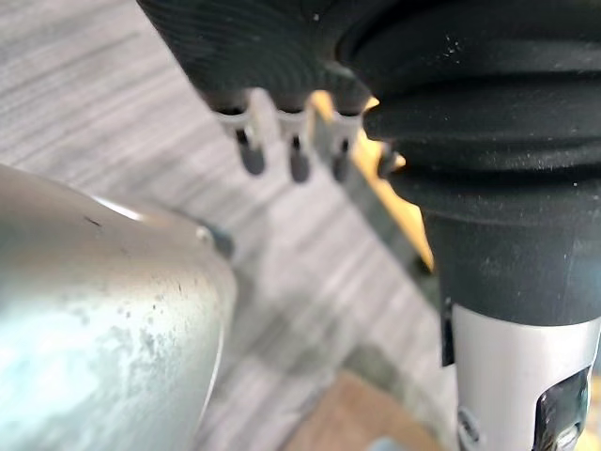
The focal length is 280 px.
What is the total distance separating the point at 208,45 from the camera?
80 mm

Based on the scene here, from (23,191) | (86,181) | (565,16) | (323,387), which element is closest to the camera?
(565,16)

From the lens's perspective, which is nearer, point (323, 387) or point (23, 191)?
point (23, 191)

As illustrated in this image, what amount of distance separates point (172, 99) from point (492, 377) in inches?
23.05

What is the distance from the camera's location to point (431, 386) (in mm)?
675

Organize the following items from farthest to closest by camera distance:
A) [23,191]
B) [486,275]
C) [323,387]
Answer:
[323,387]
[23,191]
[486,275]

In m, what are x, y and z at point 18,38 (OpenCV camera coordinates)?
(-0.435, -0.294, 0.410)

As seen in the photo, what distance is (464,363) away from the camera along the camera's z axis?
7.3 centimetres

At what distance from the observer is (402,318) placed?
0.67m

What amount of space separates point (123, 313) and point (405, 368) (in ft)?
2.29

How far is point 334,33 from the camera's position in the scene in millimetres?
63

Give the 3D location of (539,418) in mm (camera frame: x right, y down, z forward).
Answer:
(52, 41, 63)

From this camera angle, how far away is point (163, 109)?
494 mm

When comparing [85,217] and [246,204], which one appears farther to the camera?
[246,204]

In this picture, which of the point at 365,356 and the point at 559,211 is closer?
the point at 559,211

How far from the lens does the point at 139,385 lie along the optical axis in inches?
3.19

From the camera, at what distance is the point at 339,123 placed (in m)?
0.13

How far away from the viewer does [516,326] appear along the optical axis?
2.37 inches

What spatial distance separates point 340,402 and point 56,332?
544mm

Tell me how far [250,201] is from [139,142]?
0.675 feet

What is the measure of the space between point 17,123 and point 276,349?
0.54 m

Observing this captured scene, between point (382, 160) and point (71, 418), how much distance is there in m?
0.13

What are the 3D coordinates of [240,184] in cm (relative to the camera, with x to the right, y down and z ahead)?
(-12.9, -9.5, 54.1)
